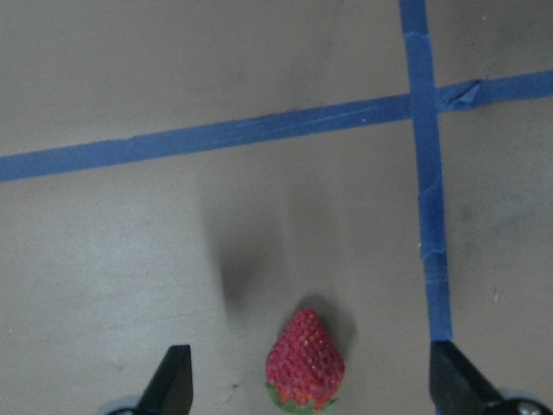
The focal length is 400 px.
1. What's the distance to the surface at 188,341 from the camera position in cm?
In this image, the depth of the surface at 188,341 is roughly 17.6 centimeters.
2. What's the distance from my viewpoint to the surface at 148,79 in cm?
The range from the camera to the surface at 148,79 is 15.6 centimeters.
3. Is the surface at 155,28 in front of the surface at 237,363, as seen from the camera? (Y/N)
Y
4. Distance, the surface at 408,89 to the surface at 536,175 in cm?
A string stretched from the surface at 408,89 to the surface at 536,175 would measure 6.5 centimeters.
